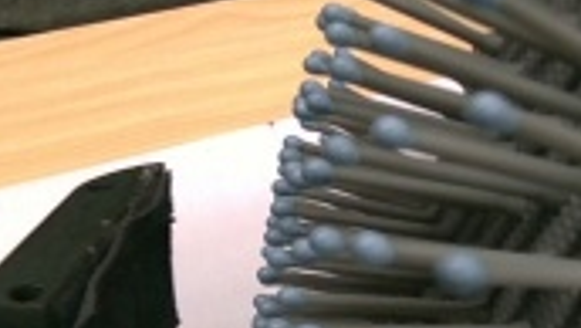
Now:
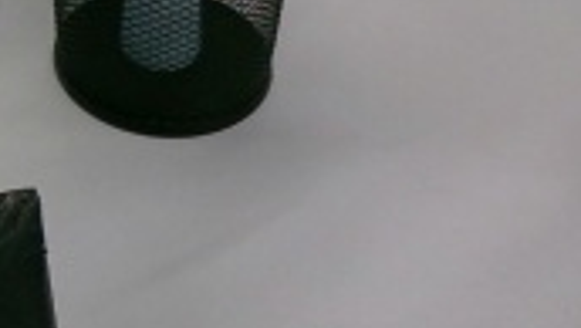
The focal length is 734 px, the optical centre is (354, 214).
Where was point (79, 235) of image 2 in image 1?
out of view
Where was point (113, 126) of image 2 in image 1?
out of view
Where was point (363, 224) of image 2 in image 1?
out of view
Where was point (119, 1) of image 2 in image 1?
out of view
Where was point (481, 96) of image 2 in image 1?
out of view
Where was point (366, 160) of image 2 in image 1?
out of view
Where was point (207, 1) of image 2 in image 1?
out of view
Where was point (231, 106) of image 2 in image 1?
out of view
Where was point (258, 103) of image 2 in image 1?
out of view
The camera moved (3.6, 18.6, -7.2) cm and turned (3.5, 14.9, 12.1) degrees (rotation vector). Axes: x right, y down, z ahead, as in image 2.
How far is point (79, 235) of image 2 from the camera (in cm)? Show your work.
Same point in image 1: out of view, so can't triangulate
Depth ≈ 23.1 cm
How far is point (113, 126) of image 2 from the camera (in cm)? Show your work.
Same point in image 1: out of view, so can't triangulate
Depth ≈ 26.3 cm
